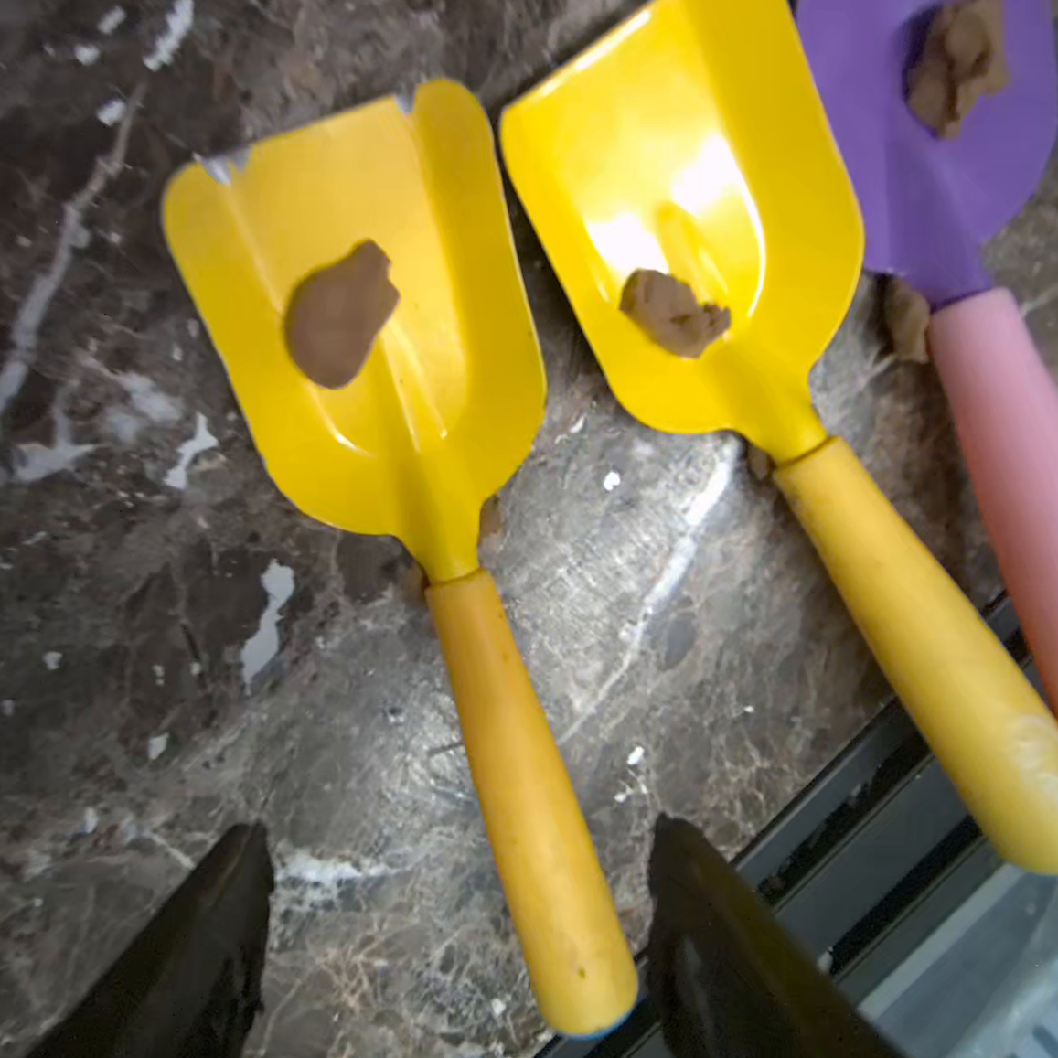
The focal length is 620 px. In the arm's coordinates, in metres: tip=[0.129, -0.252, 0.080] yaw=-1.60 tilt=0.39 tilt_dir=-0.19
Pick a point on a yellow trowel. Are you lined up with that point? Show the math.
Yellow trowel: pixel (388, 455)
Where the gripper would land: (431, 677)
Error right in the image ≈ -0.012 m
Error up in the image ≈ 0.056 m
Image right, in the arm's axes = (cos(yaw), sin(yaw)) = (cos(-1.60), sin(-1.60)) = (-0.029, -1.000)
Image up, in the arm's axes = (-sin(yaw), cos(yaw)) = (1.000, -0.029)
Move = error right × image right + error up × image up = -0.012 × (-0.029, -1.000) + 0.056 × (1.000, -0.029) = (0.056, 0.010) m
New position = tip + move = (0.129, -0.252) + (0.056, 0.010) = (0.185, -0.242) m
Distance to move = √(0.056² + 0.010²) = 0.057 m
Lined up (within 0.02 m)? 0.057 ≥ 0.02, so no
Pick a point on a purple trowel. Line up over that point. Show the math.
Purple trowel: pixel (943, 192)
Where the gripper would land: (431, 677)
Error right in the image ≈ 0.124 m
Error up in the image ≈ 0.115 m
Image right, in the arm's axes = (cos(yaw), sin(yaw)) = (cos(-1.60), sin(-1.60)) = (-0.029, -1.000)
Image up, in the arm's axes = (-sin(yaw), cos(yaw)) = (1.000, -0.029)
Move = error right × image right + error up × image up = 0.124 × (-0.029, -1.000) + 0.115 × (1.000, -0.029) = (0.111, -0.127) m
New position = tip + move = (0.129, -0.252) + (0.111, -0.127) = (0.240, -0.379) m
Distance to move = √(0.111² + (-0.127)²) = 0.169 m
Lined up already (within 0.02 m)? 0.169 ≥ 0.02, so no
